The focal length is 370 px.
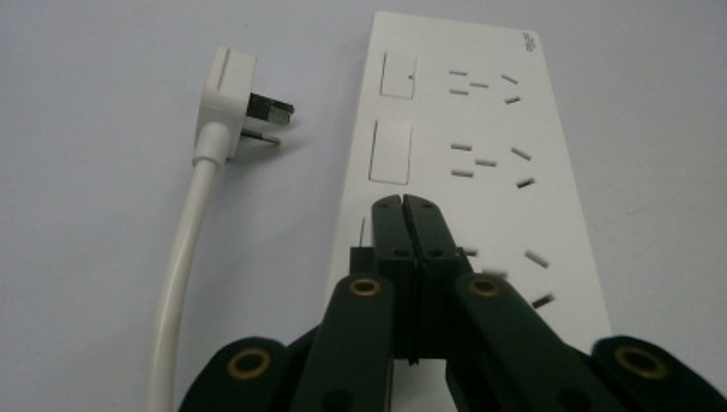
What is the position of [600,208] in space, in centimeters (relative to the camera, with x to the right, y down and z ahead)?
(10.4, 0.1, 16.2)

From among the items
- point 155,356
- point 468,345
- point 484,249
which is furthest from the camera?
point 484,249

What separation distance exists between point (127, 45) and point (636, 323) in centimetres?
27.0

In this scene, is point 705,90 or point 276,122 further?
point 705,90

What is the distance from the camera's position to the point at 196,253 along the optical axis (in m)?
0.139

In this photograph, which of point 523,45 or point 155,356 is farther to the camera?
point 523,45

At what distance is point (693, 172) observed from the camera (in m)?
0.177

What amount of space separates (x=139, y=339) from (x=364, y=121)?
0.110 meters

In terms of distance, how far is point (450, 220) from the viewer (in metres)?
0.125

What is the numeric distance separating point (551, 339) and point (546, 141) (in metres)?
0.111

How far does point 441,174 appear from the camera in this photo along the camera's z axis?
135mm

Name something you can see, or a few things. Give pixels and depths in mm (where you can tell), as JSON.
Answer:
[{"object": "white plug", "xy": [228, 107], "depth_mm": 136}, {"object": "white cord", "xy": [186, 258]}]

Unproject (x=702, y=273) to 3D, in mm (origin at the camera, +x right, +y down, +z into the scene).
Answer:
(136, 27, 149)

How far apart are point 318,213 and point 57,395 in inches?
3.95

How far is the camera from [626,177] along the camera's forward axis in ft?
0.567

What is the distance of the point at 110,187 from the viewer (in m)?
0.151

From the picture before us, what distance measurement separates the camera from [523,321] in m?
0.061

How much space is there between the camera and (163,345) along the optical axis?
9.9 cm
